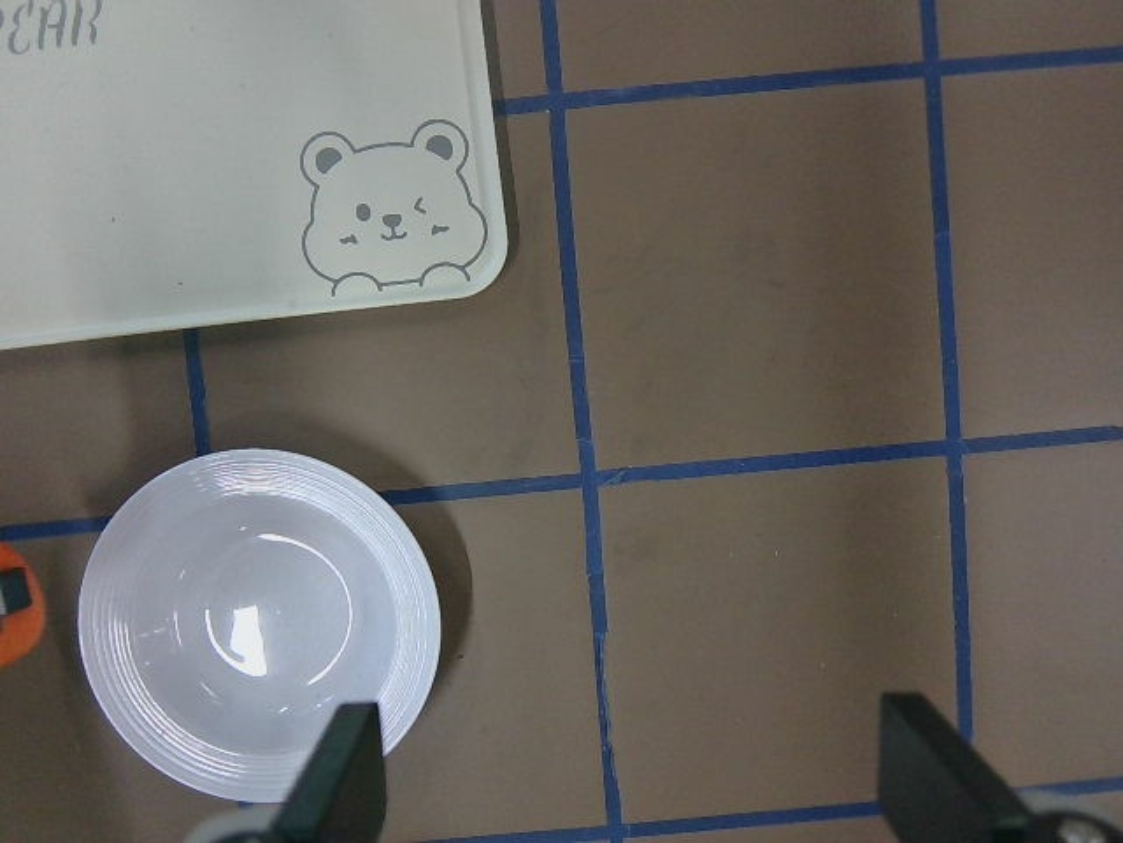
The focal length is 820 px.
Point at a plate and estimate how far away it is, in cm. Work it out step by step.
Position in the image: (258, 596)
Edges: (96, 693), (419, 547)
Apparent size = sqrt((419 - 96)^2 + (693 - 547)^2) = 354 px
Physical size ≈ 22.2 cm
Depth = focal length * physical size / apparent size = 820 * 22.2 / 354 = 51.4 cm
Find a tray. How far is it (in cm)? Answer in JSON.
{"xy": [216, 162], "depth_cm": 50.9}
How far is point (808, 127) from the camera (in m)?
0.51
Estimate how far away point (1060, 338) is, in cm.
52.5
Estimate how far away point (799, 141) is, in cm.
51.3
